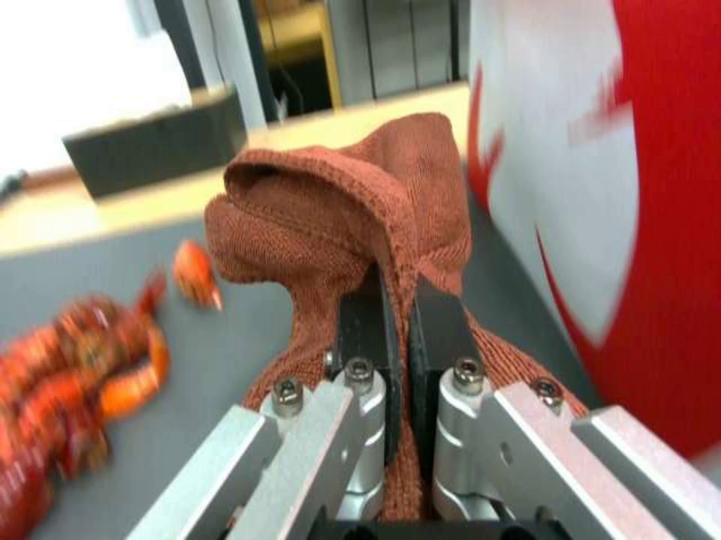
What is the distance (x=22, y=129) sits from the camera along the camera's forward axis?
1.859 feet

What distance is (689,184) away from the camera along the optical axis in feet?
0.349

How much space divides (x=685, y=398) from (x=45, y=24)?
807 millimetres

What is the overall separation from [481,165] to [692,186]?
0.152 meters

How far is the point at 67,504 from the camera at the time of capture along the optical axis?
0.171 metres

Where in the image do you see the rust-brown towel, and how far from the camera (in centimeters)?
[337, 209], 13.5 centimeters

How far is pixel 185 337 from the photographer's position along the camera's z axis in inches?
8.51

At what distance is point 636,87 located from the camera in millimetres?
117

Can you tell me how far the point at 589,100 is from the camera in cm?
13.7

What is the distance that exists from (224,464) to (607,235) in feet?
0.480

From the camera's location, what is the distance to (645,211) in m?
0.122

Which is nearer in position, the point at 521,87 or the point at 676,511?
the point at 676,511

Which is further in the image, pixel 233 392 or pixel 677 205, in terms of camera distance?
pixel 233 392

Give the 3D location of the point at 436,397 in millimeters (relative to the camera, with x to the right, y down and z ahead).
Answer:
(19, 24, 92)

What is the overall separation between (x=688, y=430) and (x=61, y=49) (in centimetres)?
81.1

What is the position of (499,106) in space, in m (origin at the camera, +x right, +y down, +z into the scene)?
(0.078, -0.070, 0.209)

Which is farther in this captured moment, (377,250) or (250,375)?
(250,375)

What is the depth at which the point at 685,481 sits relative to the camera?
0.206 feet
